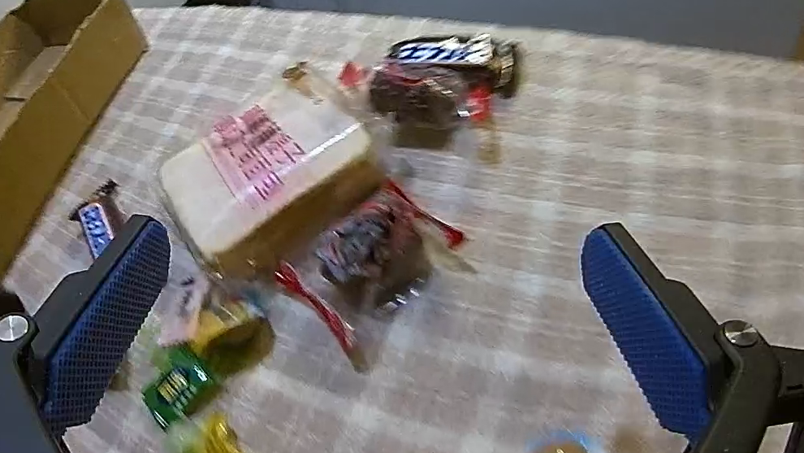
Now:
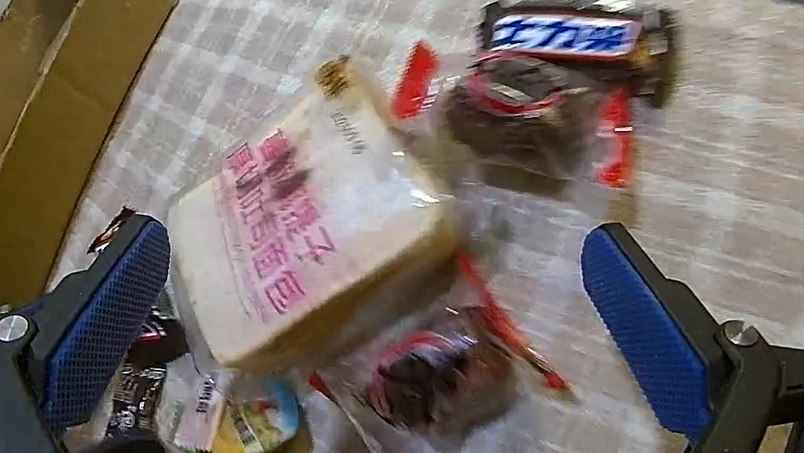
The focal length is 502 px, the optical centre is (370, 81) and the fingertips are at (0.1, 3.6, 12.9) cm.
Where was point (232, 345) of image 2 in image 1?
[219, 239]
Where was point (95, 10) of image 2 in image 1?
[91, 36]
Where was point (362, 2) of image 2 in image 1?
[305, 47]
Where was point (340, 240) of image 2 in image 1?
[303, 162]
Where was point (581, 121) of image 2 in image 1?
[458, 97]
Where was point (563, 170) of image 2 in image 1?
[448, 121]
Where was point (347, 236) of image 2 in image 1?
[308, 160]
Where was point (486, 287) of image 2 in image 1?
[401, 193]
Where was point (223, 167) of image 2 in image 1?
[211, 133]
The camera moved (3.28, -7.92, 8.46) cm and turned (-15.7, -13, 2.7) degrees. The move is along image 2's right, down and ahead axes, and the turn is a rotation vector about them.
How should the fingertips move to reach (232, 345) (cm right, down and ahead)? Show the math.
In image 1: (219, 239)
Lens distortion: too large to triangulate
Estimated depth ≈ 15.0 cm
Right of the camera ≈ -4.7 cm
Down from the camera ≈ 9.0 cm
Offset = (right, down, depth) - fingertips = (-4.7, 9.0, 15.0) - (0.1, 3.6, 12.9) = (-4.8, 5.4, 2.1) cm
Between the fingers? no
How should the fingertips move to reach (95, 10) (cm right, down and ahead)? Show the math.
In image 1: (91, 36)
Lens distortion: significant, but it mostly cancels in the depth
Corrected for the turn = (91, 36) rotated by (15.7, 13, -2.7) degrees = (210, -88)
Parallax in x = 210 - 95 = 115 px
Pixels from centre = 210 - 370 = -160 px
Depth = (focal length · move right - pixels from centre · move ahead) / parallax = (502 · 3.28 - (-160) · 8.46) / 115 = (1646.56 - (-1353.6)) / 115 = 3000.16 / 115 = 26.1 cm
Right of the camera ≈ -16.2 cm
Down from the camera ≈ -4.2 cm
Offset = (right, down, depth) - fingertips = (-16.2, -4.2, 26.1) - (0.1, 3.6, 12.9) = (-16.3, -7.8, 13.2) cm
Between the fingers? no
